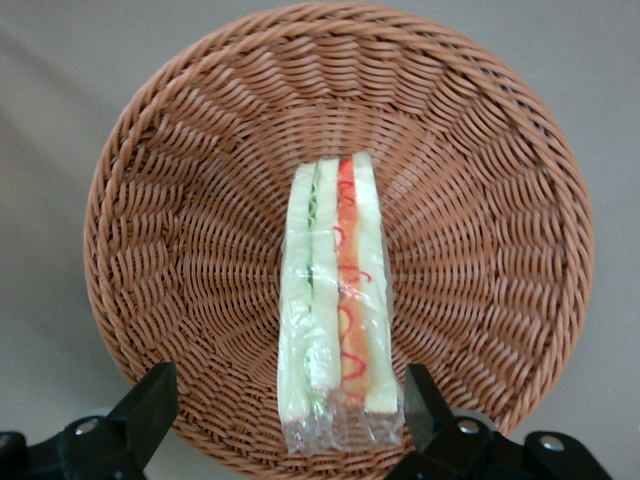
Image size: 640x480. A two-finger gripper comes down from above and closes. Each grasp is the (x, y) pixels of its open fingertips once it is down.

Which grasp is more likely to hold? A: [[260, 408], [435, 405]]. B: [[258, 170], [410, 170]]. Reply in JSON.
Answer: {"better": "A", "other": "slips"}

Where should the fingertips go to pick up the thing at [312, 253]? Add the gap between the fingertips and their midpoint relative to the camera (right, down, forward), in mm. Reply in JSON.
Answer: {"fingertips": [[265, 365], [408, 336]], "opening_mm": 67, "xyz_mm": [6, 48, 176]}

